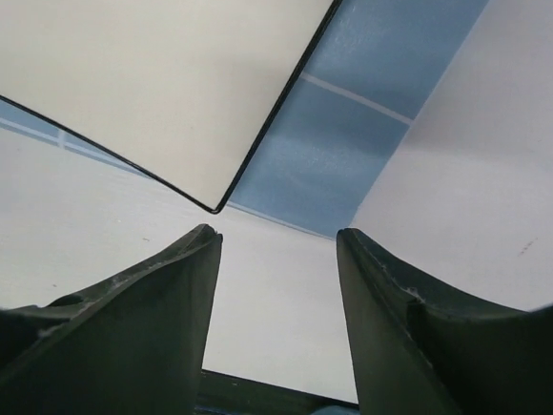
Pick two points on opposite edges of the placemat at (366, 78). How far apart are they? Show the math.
True size ≈ 5.8 cm
Edge pixels: (315, 47), (419, 111)
Size in the image = √((419 - 315)² + (111 - 47)²) = 122 px
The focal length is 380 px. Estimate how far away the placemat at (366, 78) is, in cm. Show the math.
Distance = focal length · true size / size in the image = 380 · 5.8 / 122 = 18.1 cm
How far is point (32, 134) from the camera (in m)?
0.199
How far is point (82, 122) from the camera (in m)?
0.188
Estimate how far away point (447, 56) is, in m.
0.162
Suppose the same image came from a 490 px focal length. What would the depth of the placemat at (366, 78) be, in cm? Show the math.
Distance = focal length · true size / size in the image = 490 · 5.8 / 122 = 23.3 cm
